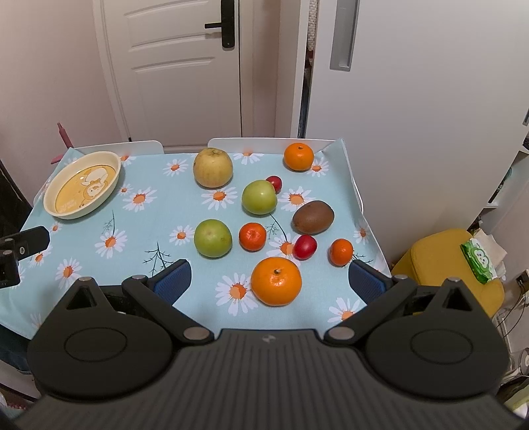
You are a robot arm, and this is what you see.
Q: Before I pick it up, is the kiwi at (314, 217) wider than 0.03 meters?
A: Yes.
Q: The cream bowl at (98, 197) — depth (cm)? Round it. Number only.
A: 37
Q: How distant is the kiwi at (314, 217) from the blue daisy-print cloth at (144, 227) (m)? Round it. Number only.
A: 0.28
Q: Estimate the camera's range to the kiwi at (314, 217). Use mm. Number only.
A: 360
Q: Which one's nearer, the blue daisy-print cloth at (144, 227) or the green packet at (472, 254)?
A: blue daisy-print cloth
